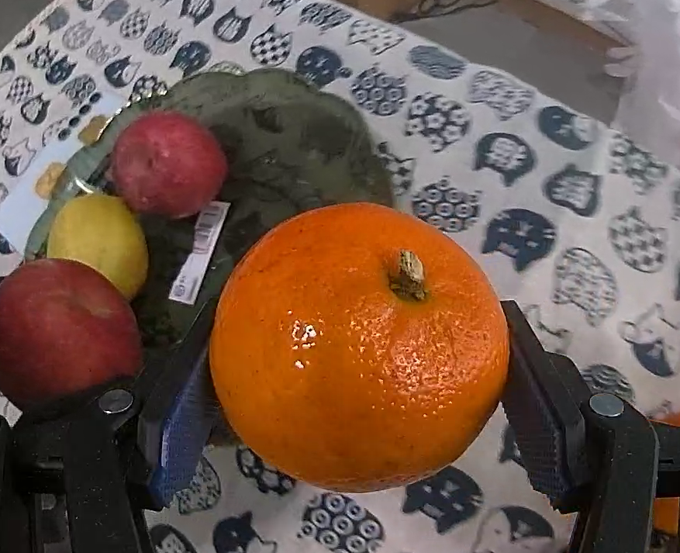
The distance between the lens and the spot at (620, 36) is 534 millimeters.
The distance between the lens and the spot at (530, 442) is 85 millimeters.
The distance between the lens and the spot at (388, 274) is 88 millimeters.
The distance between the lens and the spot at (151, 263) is 313 millimeters.
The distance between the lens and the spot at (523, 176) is 265 millimeters.
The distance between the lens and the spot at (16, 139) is 376 millimeters.
